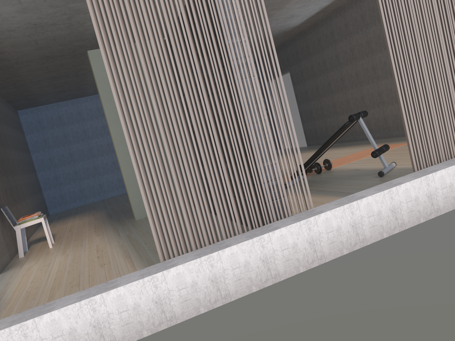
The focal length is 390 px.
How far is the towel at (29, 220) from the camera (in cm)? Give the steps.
Endpoints: (17, 223), (42, 216)
Real span ≈ 36.1 cm
Span in pixels = √((42 - 17)² + (223 - 216)²) = 26 px
Distance = focal length × real span / span in pixels = 390 × 36.1 / 26 = 541.5 cm
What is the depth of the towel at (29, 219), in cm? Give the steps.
Endpoints: (16, 222), (42, 213)
Real span ≈ 37.7 cm
Span in pixels = √((42 - 16)² + (222 - 213)²) = 28 px
Distance = focal length × real span / span in pixels = 390 × 37.7 / 28 = 525.1 cm
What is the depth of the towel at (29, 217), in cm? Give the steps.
Endpoints: (16, 221), (41, 213)
Real span ≈ 35.7 cm
Span in pixels = √((41 - 16)² + (221 - 213)²) = 26 px
Distance = focal length × real span / span in pixels = 390 × 35.7 / 26 = 535.5 cm
